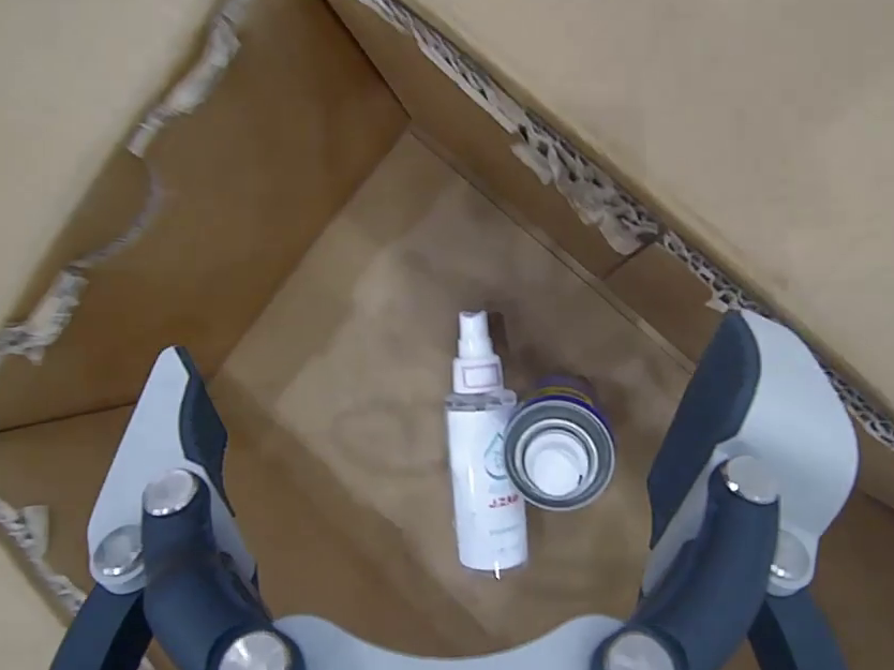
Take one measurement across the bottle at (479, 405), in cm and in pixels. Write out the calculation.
True size ≈ 13.1 cm
Edge pixels: (472, 312), (494, 573)
Apparent size = √((494 - 472)² + (573 - 312)²) = 262 px
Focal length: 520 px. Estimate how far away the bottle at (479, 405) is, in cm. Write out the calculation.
Depth = focal length × true size / apparent size = 520 × 13.1 / 262 = 26.0 cm
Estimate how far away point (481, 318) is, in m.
0.282
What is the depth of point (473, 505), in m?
0.265
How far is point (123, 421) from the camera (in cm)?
25.7
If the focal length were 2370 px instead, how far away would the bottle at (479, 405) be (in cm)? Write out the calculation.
Depth = focal length × true size / apparent size = 2370 × 13.1 / 262 = 118.5 cm
